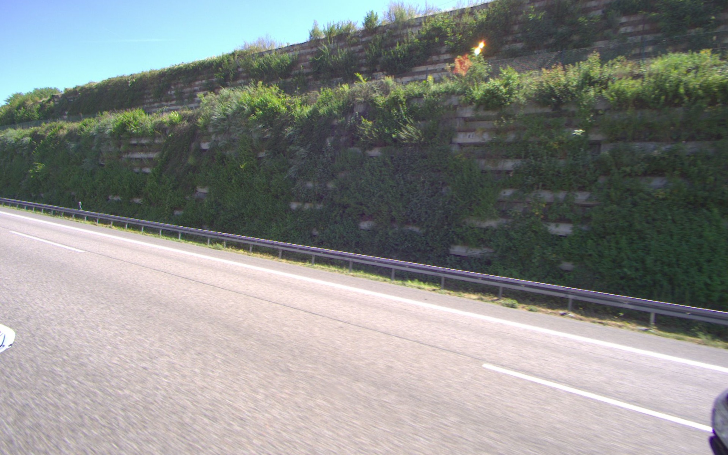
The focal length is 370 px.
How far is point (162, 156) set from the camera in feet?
95.8

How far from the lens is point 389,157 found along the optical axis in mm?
18618

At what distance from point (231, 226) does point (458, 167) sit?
1400 cm

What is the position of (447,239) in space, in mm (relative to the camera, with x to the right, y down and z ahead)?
(3547, 86, 16148)

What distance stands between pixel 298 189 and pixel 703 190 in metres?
17.1

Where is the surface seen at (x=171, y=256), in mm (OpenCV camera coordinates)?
(-6873, 645, 13224)

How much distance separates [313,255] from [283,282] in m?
5.92

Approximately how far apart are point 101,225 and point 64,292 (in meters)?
25.3

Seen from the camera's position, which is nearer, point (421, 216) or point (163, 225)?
point (421, 216)

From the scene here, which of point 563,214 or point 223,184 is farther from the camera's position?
point 223,184

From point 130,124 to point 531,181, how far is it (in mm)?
33167

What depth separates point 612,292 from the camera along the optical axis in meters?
12.7

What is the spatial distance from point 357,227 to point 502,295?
7.84m

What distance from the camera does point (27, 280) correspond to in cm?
662

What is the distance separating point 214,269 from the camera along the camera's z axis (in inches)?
448

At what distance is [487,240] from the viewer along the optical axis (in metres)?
16.0

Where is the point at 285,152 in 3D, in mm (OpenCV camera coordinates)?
(-4791, -4863, 22359)

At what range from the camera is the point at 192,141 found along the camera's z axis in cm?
2799

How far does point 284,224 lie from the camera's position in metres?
21.0

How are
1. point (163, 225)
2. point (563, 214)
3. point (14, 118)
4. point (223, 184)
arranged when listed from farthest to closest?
point (14, 118)
point (223, 184)
point (163, 225)
point (563, 214)

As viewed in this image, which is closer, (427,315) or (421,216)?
(427,315)

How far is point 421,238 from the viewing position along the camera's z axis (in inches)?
655

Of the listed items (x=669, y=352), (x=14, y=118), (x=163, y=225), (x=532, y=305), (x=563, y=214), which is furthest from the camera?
(x=14, y=118)
